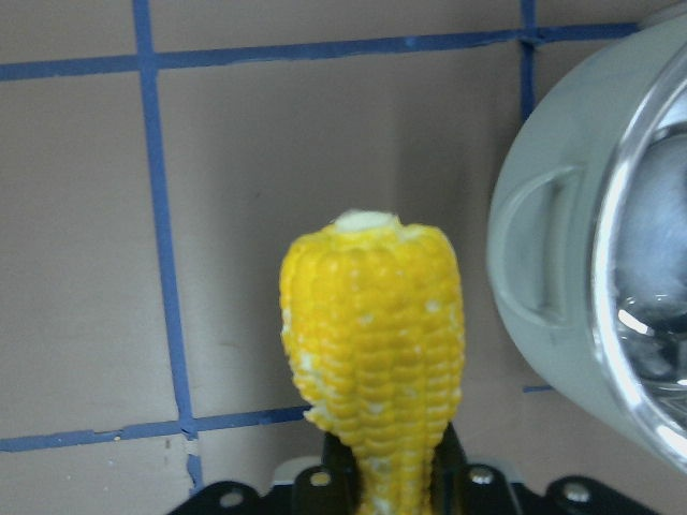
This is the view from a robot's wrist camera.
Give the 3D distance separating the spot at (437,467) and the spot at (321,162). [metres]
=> 0.239 m.
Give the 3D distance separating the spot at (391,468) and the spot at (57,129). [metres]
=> 0.306 m.
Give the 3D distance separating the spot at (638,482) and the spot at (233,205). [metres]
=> 0.373 m.
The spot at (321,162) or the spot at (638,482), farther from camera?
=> The spot at (638,482).
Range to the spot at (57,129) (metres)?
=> 0.320 m.
